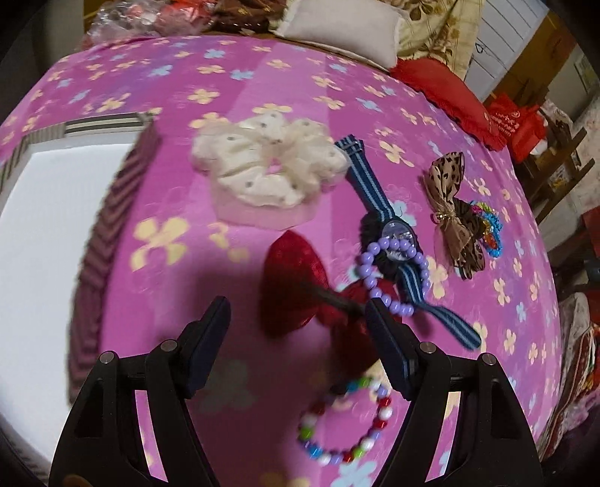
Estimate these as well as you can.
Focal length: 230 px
What depth does the camera see point column 270, row 284 at? 0.141 m.
Could you estimate how far the red bow is from the camera? Not visible? Then just say "N/A". 0.137 m.
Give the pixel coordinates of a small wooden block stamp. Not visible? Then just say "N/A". N/A
At which pixel can you see a pink flowered bedspread, and how far away, in m? Not visible? Then just say "N/A". column 284, row 75, 0.288 m
Point to a cream scrunchie, then give the depth in m. Not visible? Then just say "N/A". column 270, row 168, 0.169 m
